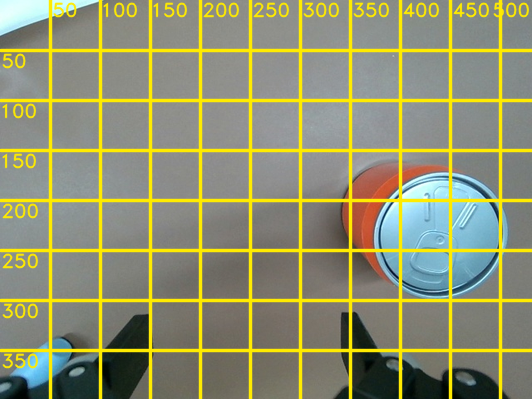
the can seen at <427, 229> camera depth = 40.9 centimetres
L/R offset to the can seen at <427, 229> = 21.6 centimetres right
